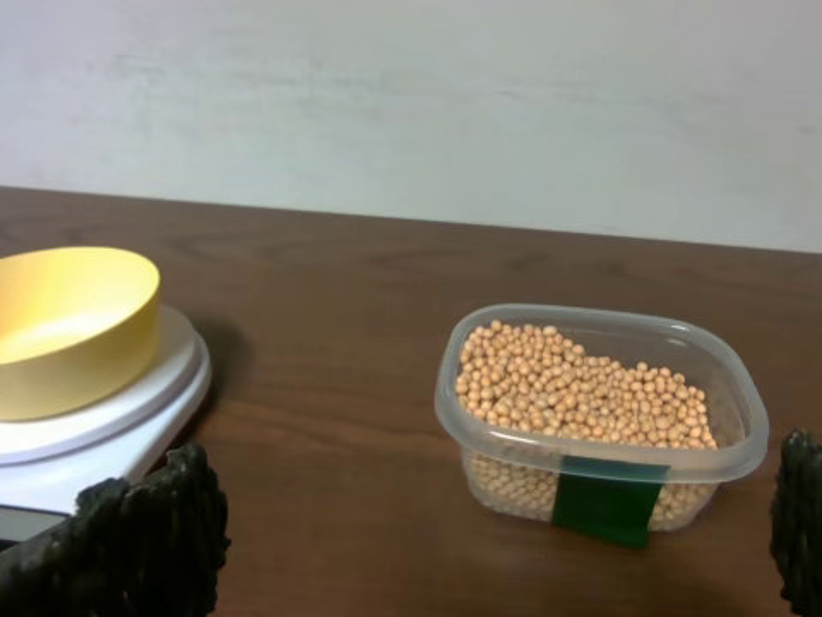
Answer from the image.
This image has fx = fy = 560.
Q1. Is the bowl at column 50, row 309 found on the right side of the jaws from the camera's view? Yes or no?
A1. No

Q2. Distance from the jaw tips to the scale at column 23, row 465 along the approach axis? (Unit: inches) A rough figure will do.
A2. Approximately 6 inches

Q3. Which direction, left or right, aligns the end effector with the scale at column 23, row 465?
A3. Left

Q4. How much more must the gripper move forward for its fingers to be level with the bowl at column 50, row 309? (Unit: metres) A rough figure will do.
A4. Approximately 0.23 metres

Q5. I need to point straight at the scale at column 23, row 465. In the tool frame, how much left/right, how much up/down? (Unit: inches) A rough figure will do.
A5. Left by 9 inches and down by 5 inches

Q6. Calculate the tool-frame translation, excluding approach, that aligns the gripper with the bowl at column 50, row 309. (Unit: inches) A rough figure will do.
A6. Left by 10 inches and down by 3 inches

